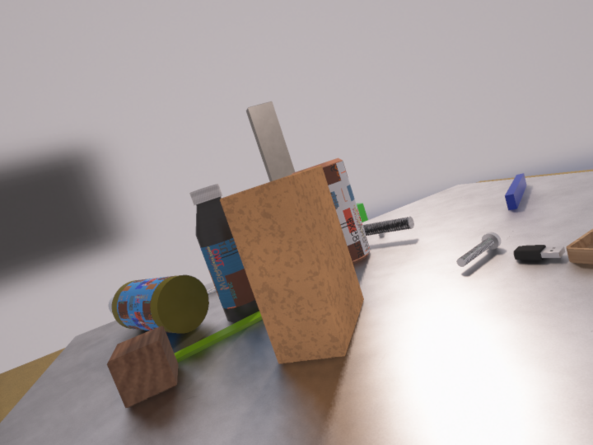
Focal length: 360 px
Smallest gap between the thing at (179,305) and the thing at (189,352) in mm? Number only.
40
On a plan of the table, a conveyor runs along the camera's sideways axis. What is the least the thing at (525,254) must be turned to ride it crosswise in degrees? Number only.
36
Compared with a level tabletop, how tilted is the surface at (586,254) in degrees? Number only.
88
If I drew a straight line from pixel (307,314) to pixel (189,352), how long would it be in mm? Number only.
139
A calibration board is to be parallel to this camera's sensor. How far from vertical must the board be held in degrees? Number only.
7
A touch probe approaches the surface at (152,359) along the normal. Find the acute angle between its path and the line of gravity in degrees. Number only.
90
